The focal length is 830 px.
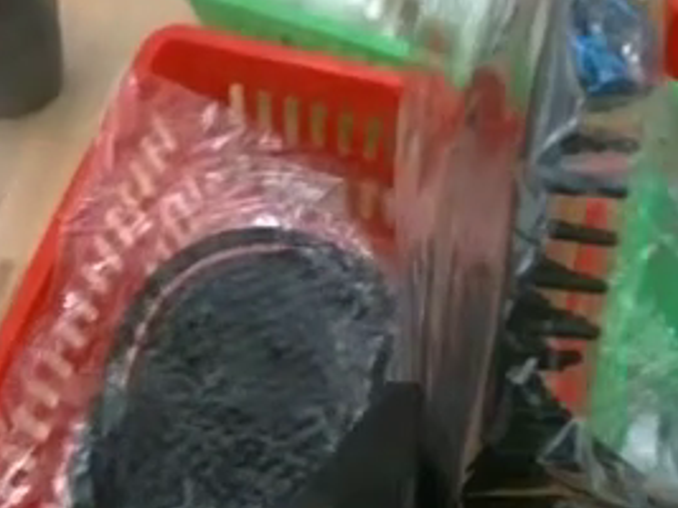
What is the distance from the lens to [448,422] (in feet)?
0.295

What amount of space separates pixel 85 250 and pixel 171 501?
0.187ft

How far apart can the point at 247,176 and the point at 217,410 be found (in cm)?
6.0

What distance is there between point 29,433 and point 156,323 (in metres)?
0.033

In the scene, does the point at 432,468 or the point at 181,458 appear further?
the point at 181,458

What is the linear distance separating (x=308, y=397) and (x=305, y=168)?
64 mm

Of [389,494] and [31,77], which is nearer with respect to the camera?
[389,494]

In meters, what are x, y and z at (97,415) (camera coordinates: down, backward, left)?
(0.033, -0.171, 0.049)

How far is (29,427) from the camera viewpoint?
0.552ft

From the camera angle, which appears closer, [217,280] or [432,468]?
[432,468]

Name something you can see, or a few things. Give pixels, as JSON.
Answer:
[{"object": "bagged black coil", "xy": [549, 321]}]

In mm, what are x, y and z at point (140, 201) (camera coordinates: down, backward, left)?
(-12, -190, 45)

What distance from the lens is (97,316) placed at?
7.09 inches

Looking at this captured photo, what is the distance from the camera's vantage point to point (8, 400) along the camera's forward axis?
0.167 metres

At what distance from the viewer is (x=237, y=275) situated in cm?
19.0

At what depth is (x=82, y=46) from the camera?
27.7 centimetres

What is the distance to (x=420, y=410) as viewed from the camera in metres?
0.095

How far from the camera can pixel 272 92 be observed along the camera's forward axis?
0.675 feet
